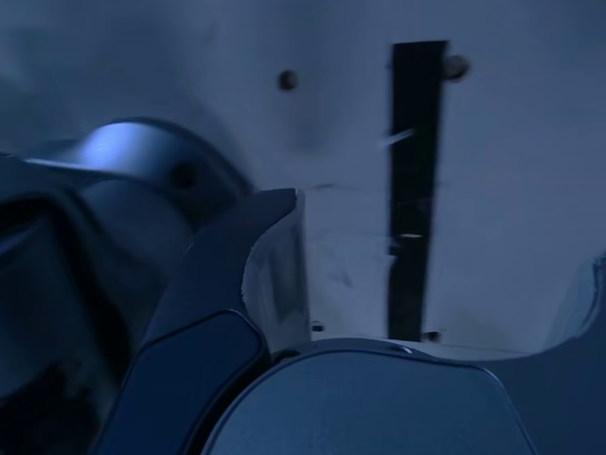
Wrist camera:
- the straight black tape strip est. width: 0.7 in
